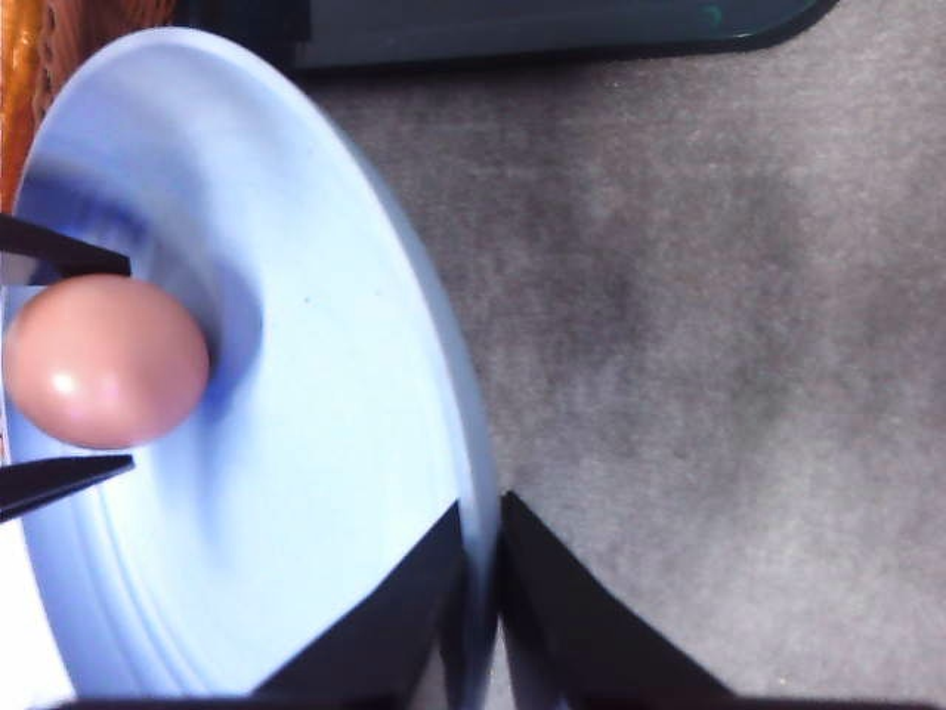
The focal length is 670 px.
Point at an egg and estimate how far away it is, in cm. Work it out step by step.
Pixel: (107, 361)
Edges: (105, 275), (105, 448)
Span in the image = 448 - 275 = 173 px
True span ≈ 4.2 cm
Distance from the camera = focal length × true span / span in the image = 670 × 4.2 / 173 = 16.3 cm
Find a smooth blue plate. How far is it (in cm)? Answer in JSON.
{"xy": [188, 573], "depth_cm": 19.2}
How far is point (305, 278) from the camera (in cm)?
14.9
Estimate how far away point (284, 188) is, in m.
0.143
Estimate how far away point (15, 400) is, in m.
0.159
